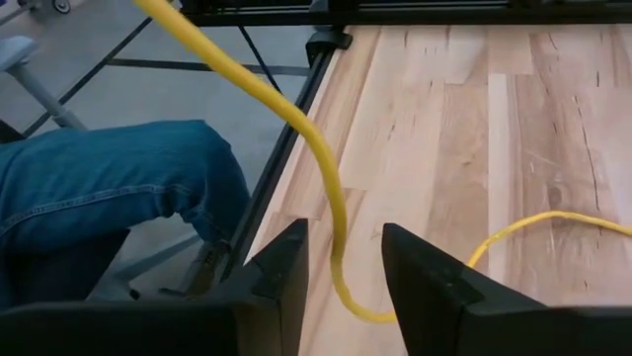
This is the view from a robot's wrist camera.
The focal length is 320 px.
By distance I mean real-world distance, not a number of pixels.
The direct distance between point x=612, y=219 and point x=498, y=304 works out to 26 cm.
The direct distance between point x=368, y=242 and point x=31, y=275 works out to 68 cm.
The direct distance between point x=452, y=276 and point x=104, y=72 works out to 249 cm.
Between point x=181, y=161 and point x=104, y=72, the object deeper in the scene is point x=104, y=72.
